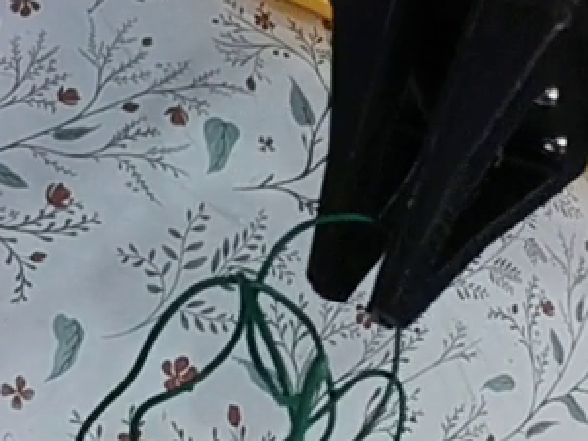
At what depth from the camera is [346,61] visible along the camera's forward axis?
0.521ft

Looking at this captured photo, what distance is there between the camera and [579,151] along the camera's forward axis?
169 millimetres

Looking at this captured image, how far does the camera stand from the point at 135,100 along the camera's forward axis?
0.32 meters

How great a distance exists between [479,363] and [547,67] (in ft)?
0.82

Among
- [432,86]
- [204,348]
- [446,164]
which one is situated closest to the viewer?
[446,164]

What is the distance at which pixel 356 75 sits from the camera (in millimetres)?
156

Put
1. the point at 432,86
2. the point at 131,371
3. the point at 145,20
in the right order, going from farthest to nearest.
the point at 145,20, the point at 131,371, the point at 432,86

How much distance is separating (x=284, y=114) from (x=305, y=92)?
0.081 feet

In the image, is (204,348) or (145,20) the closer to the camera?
(204,348)

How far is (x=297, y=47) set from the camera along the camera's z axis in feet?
1.27

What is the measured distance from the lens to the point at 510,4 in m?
0.14

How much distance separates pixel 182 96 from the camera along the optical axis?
333mm

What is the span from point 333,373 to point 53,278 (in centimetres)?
13.5

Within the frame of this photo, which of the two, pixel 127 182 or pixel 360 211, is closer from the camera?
pixel 360 211

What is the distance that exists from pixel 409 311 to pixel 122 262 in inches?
6.36

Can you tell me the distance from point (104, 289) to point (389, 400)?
0.481ft

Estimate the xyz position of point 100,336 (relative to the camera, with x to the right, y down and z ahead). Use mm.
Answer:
(-79, 48, 263)

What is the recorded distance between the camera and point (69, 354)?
253 mm

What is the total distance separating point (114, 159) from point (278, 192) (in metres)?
0.09

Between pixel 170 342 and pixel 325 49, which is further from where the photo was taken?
pixel 325 49

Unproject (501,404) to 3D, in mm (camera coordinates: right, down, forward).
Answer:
(115, 103, 351)

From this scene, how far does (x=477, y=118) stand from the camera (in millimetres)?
138

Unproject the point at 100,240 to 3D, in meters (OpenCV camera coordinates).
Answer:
(-0.084, 0.009, 0.280)
